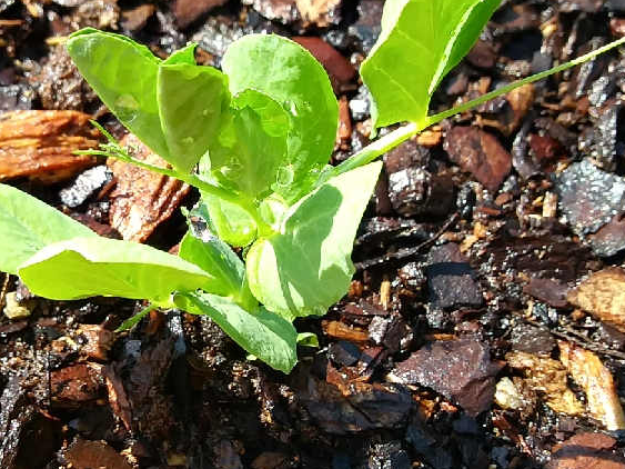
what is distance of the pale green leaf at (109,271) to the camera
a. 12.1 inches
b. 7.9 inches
b. 7.9 inches
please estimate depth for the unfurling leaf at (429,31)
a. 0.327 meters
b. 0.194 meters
b. 0.194 meters
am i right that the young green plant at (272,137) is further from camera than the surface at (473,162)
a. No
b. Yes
a. No
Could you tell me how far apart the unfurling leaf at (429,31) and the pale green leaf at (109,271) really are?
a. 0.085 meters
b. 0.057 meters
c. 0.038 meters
b. 0.057 meters
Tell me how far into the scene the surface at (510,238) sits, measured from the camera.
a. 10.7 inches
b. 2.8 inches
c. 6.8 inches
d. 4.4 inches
a. 10.7 inches
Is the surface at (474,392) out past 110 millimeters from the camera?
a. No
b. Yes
b. Yes
